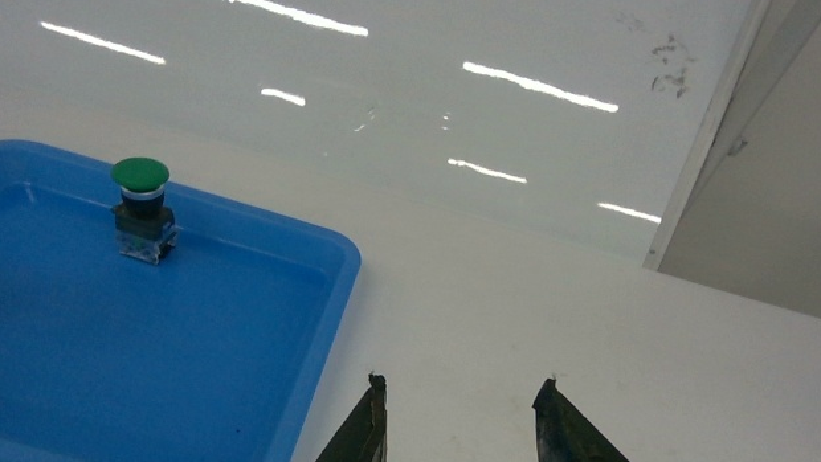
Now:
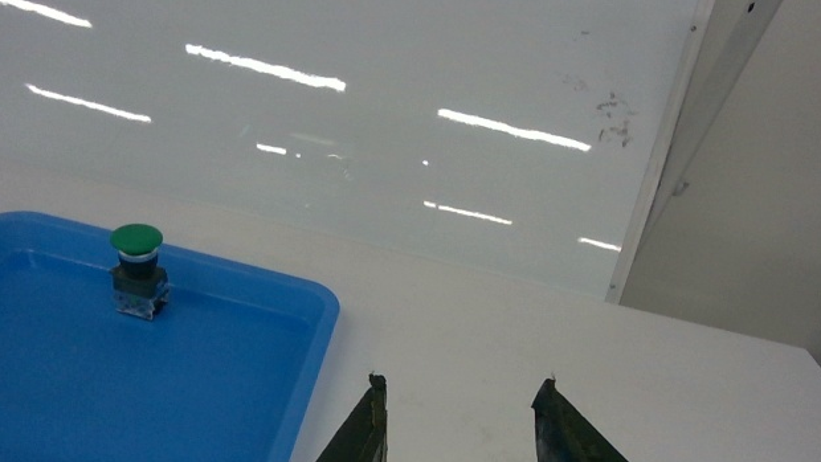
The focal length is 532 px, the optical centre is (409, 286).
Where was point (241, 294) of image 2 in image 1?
[254, 241]
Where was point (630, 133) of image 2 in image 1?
[687, 82]
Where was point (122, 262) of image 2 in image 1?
[125, 200]
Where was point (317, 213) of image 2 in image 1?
[337, 158]
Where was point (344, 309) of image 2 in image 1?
[366, 262]
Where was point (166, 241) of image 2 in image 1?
[174, 179]
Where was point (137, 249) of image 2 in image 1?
[141, 186]
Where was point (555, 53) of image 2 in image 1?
out of view
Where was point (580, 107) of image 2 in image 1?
[634, 50]
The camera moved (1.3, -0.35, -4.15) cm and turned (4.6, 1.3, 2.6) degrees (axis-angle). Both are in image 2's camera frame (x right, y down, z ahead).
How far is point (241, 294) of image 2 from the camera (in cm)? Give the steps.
Match in image 1: (254, 241)
Lens distortion: small
Corrected for the turn = (254, 241) rotated by (-4.6, -1.3, -2.6) degrees = (240, 291)
Parallax in y = 291 - 294 = -3 px, too small to triangulate
Estimated depth ≈ 49.4 cm
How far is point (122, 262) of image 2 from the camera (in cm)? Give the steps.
Match in image 1: (125, 200)
Lens distortion: small
Corrected for the turn = (125, 200) rotated by (-4.6, -1.3, -2.6) degrees = (109, 256)
Parallax in x = 109 - 122 = -13 px
Pixels from centre = 109 - 409 = -300 px
Depth = (focal length * move right - pixels from centre * move ahead) / parallax = (532 * 1.3 - (-300) * (-4.15)) / (-13) = (691.6 - 1245) / (-13) = -553.4 / (-13) = 42.6 cm
